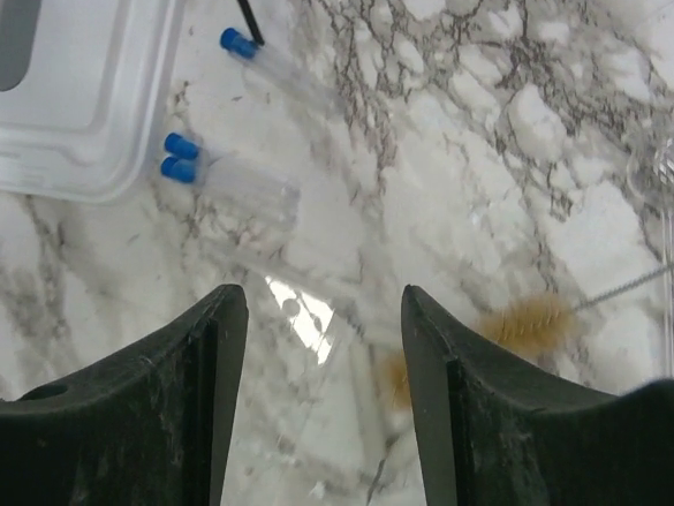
To move the white lid closer to the middle of the picture, which way would it have to go, left or right? Answer: right
Answer false or true: the blue cap at (236, 44) is to the left of the white lid. Answer: false
